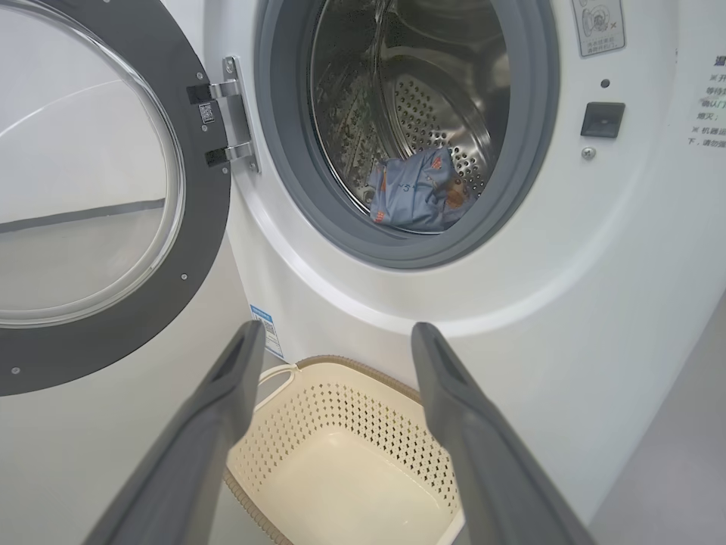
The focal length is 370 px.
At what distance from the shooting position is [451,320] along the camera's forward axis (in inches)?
15.61

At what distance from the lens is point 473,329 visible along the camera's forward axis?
1.216ft

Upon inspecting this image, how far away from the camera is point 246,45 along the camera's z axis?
15.83 inches

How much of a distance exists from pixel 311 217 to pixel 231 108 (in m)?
0.167

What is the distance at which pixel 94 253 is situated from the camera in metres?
0.401

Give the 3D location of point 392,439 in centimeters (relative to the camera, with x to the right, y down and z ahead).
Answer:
(3.7, 22.8, 50.7)

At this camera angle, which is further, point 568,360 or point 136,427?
point 136,427

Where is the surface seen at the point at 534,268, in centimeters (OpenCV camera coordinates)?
(13.9, -0.3, 31.7)

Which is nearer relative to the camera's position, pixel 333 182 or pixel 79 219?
pixel 79 219

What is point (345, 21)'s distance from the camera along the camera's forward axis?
1.548 feet

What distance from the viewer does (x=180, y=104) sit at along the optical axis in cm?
40.4

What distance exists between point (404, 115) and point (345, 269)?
326 mm

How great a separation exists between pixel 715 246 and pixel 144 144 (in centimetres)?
50.6

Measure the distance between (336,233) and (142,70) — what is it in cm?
28.1

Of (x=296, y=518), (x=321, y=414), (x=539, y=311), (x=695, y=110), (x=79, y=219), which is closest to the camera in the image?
(x=695, y=110)

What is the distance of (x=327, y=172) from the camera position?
500 mm

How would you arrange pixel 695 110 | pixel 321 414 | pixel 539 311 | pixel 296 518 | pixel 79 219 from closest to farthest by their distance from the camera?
pixel 695 110 → pixel 539 311 → pixel 79 219 → pixel 296 518 → pixel 321 414

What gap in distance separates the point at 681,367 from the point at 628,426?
0.074 m

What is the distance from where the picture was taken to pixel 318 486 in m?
0.503

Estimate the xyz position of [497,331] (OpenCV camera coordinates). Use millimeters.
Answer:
(120, 54, 348)

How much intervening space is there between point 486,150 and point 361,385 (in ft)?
1.414

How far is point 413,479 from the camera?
0.500 metres

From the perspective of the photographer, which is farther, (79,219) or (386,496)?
(386,496)
